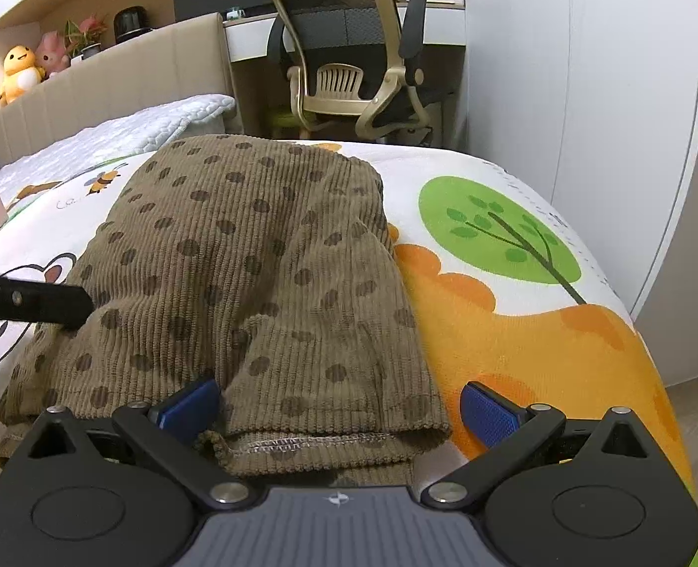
**Camera-to-pixel (x=203, y=128) range, in centimeters? No need to be exact. Leave out the unit.**
100

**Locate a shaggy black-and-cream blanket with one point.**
not in frame

**Tell me which of the cartoon-print bedsheet seen at (x=533, y=318) and pixel (x=135, y=503) is more distant from the lens.**
cartoon-print bedsheet seen at (x=533, y=318)

**What's the distance from my viewpoint to the beige office chair, in centimeters? No need to be exact. Leave out the unit.**
105

